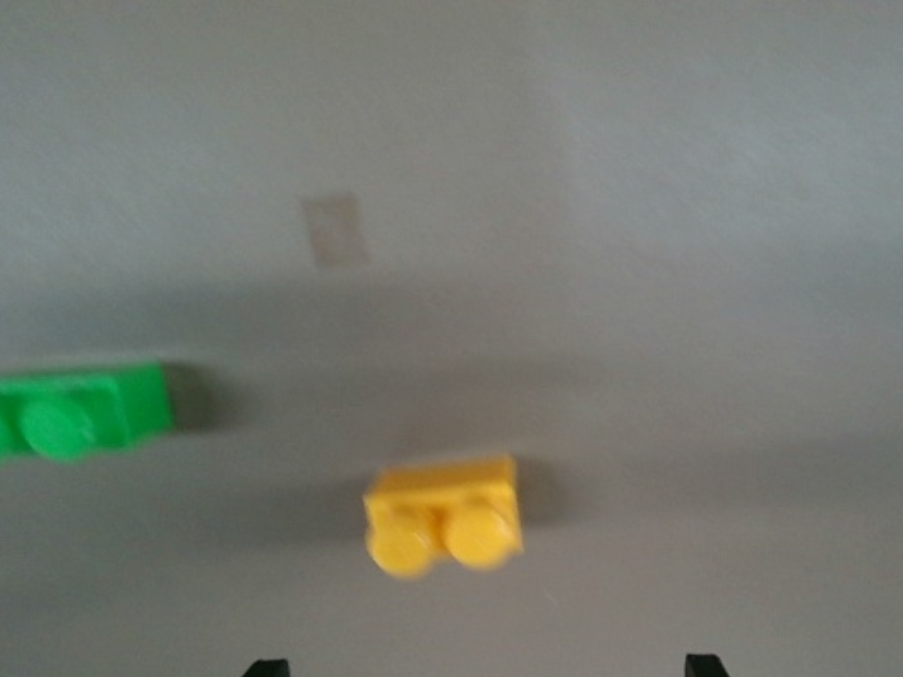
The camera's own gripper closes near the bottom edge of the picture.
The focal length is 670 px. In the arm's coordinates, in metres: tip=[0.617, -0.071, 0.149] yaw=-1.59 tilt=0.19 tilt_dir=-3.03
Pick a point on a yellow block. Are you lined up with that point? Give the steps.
Yellow block: at (453, 509)
Going straight down, the gripper lands at: (500, 480)
Error right in the image ~ -0.021 m
Error up in the image ~ -0.009 m
Image right, in the arm's axes = (cos(yaw), sin(yaw)) = (cos(-1.59), sin(-1.59)) = (-0.019, -1.000)
Image up, in the arm's axes = (-sin(yaw), cos(yaw)) = (1.000, -0.019)
Move = error right * image right + error up * image up = -0.021 * (-0.019, -1.000) + (-0.009) * (1.000, -0.019) = (-0.009, 0.021) m
Target = tip + move = (0.617, -0.071) + (-0.009, 0.021) = (0.608, -0.050) m
Distance to move = sqrt((-0.009)**2 + 0.021**2) = 0.023 m
Lined up (within 0.02 m)? 0.023 >= 0.02, so no
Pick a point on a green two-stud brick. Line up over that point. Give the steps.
Green two-stud brick: at (69, 415)
Going straight down, the gripper lands at: (500, 480)
Error right in the image ~ -0.163 m
Error up in the image ~ 0.040 m
Image right, in the arm's axes = (cos(yaw), sin(yaw)) = (cos(-1.59), sin(-1.59)) = (-0.019, -1.000)
Image up, in the arm's axes = (-sin(yaw), cos(yaw)) = (1.000, -0.019)
Move = error right * image right + error up * image up = -0.163 * (-0.019, -1.000) + 0.040 * (1.000, -0.019) = (0.043, 0.162) m
Target = tip + move = (0.617, -0.071) + (0.043, 0.162) = (0.660, 0.091) m
Distance to move = sqrt(0.043**2 + 0.162**2) = 0.168 m
Lined up before the move (within 0.02 m)? 0.168 >= 0.02, so no
